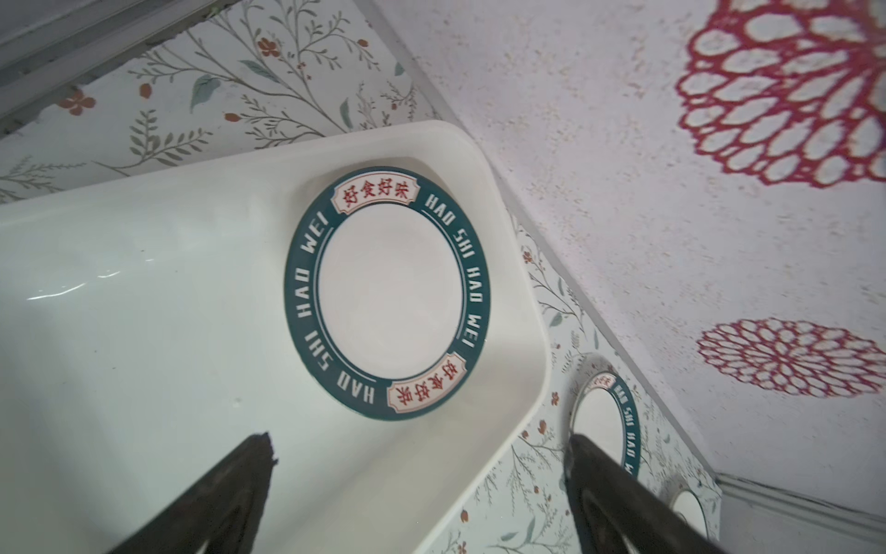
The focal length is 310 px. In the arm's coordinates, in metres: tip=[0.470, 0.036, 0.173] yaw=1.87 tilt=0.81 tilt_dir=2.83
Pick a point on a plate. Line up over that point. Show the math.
Plate: at (386, 287)
Spot straight below the gripper: (298, 380)
Offset right in the picture ≈ 0.060 m
Offset up in the picture ≈ 0.067 m
Picture right, in the arm's axes = (cos(yaw), sin(yaw)) = (cos(1.87), sin(1.87)) = (-0.295, 0.956)
Picture up, in the arm's axes = (-sin(yaw), cos(yaw)) = (-0.956, -0.295)
Move = offset right · picture right + offset up · picture up = 0.060 · (-0.295, 0.956) + 0.067 · (-0.956, -0.295) = (-0.082, 0.038) m
Goal = tip + move = (0.470, 0.036) + (-0.082, 0.038) = (0.388, 0.074) m
Length of the move = √((-0.082)² + 0.038²) = 0.090 m
Already lined up (within 0.02 m)? 0.090 ≥ 0.02, so no
